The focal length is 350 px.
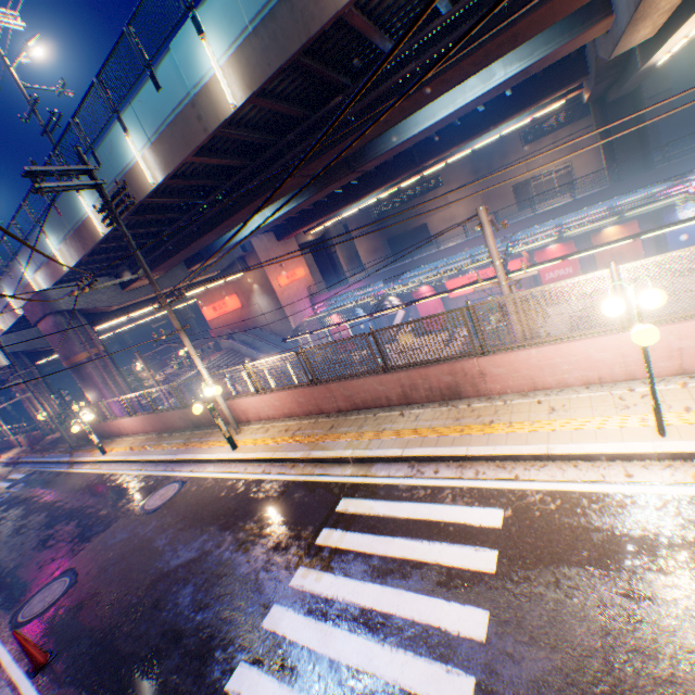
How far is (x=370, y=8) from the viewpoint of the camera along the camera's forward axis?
888 centimetres

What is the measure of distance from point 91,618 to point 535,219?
30534 millimetres

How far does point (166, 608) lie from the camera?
20.9 feet

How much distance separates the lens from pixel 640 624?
3506 mm

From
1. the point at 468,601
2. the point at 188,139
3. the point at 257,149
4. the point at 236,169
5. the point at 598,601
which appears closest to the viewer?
the point at 598,601

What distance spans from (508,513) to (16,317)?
34066 mm

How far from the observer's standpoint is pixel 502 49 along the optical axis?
1057 cm

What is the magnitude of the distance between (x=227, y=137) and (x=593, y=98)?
92.2ft

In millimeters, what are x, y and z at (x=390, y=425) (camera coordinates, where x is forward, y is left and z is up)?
(8688, -1072, -1941)

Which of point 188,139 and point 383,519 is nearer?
point 383,519

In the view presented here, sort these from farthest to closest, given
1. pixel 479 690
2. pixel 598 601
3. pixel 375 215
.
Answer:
pixel 375 215 → pixel 598 601 → pixel 479 690

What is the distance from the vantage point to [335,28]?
9.12 meters

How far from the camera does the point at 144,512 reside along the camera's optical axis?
10.3 m

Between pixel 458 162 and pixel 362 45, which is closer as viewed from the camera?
pixel 362 45

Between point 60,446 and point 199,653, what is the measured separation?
26.5m

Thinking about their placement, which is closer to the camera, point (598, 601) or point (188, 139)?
point (598, 601)

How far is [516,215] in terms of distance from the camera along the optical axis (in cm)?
4234

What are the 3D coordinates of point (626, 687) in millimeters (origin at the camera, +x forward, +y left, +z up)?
(3152, -2527, -3088)

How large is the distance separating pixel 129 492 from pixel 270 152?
541 inches

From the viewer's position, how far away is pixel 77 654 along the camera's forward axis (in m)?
6.24

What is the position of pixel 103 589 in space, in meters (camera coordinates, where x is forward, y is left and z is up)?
(7.69, 5.40, -5.35)

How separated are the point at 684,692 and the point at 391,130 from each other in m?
19.2

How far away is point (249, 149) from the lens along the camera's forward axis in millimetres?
13836
